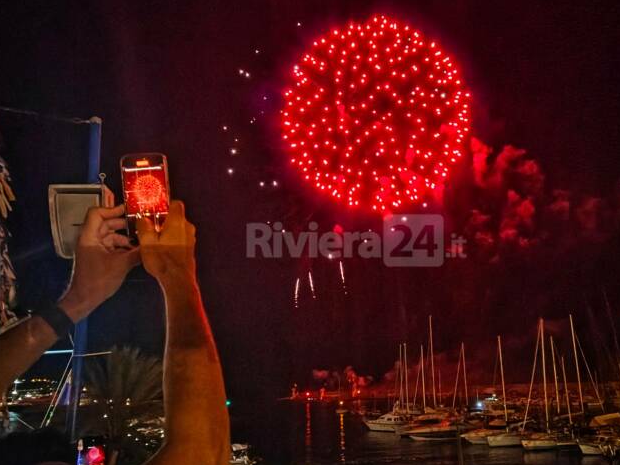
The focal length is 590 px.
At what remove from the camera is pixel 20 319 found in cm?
241

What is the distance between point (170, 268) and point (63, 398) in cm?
1934

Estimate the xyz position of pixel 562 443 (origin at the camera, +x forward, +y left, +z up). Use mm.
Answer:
(64080, -28365, -23699)

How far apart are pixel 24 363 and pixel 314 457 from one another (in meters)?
73.5

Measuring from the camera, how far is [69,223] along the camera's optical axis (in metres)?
2.67

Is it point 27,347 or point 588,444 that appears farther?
point 588,444

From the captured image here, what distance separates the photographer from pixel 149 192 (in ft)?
7.47

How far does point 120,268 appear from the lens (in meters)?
2.53

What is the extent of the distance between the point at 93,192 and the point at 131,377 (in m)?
33.6

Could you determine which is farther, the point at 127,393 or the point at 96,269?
the point at 127,393

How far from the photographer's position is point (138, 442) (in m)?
38.8

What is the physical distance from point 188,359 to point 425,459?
65.3 metres

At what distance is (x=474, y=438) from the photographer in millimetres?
76976

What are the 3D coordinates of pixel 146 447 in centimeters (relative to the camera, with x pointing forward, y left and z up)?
(3735, 996, -1324)

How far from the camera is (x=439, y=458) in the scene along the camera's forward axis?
61842 mm

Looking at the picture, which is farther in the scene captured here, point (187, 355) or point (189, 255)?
point (189, 255)

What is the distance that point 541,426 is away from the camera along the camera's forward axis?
253 feet

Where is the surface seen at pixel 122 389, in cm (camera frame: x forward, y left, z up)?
(3384, 1031, -873)

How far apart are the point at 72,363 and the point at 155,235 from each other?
487 inches

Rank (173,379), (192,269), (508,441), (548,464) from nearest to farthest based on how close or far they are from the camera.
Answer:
(173,379), (192,269), (548,464), (508,441)

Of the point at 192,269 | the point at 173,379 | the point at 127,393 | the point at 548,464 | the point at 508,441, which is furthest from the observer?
the point at 508,441

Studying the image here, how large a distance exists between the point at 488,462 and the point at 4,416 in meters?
57.7

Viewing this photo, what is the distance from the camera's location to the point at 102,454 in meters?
22.9
